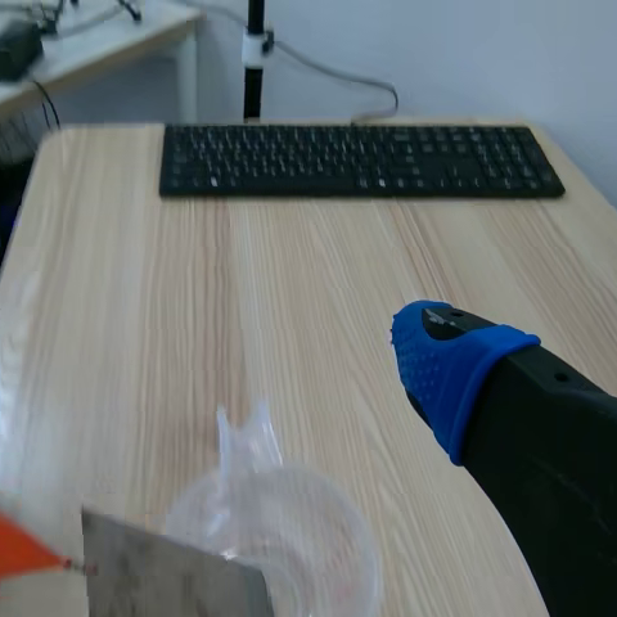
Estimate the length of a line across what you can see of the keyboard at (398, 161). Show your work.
Physical size ≈ 41.3 cm
Opposite edges: (162, 160), (549, 162)
Size in the image = √((549 − 162)² + (162 − 160)²) = 387 px
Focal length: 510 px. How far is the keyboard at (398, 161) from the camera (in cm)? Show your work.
Distance from the camera = focal length × physical size ÷ size in the image = 510 × 41.3 ÷ 387 = 54.4 cm
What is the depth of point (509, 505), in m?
0.083
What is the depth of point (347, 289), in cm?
42.6
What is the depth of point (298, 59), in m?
0.760
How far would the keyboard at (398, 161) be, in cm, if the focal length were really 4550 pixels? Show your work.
Distance from the camera = focal length × physical size ÷ size in the image = 4550 × 41.3 ÷ 387 = 485.6 cm
